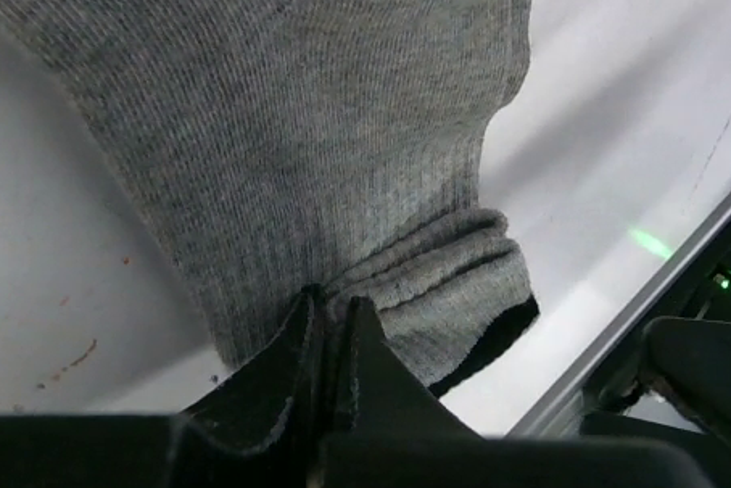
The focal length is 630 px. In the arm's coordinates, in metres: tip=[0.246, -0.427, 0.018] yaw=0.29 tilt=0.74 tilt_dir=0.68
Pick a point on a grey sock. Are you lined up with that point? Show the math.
Grey sock: pixel (280, 26)
Going straight down, the gripper lands at: (317, 287)
Offset right in the image ~ -0.007 m
Offset up in the image ~ 0.067 m
Image right, in the arm's axes = (cos(yaw), sin(yaw)) = (cos(0.29), sin(0.29)) = (0.958, 0.286)
Image up, in the arm's axes = (-sin(yaw), cos(yaw)) = (-0.286, 0.958)
Move = offset right * image right + offset up * image up = -0.007 * (0.958, 0.286) + 0.067 * (-0.286, 0.958) = (-0.026, 0.062) m
Goal = tip + move = (0.246, -0.427) + (-0.026, 0.062) = (0.220, -0.365) m
Distance to move = sqrt((-0.026)**2 + 0.062**2) = 0.067 m
Lined up (within 0.02 m)? 0.067 >= 0.02, so no
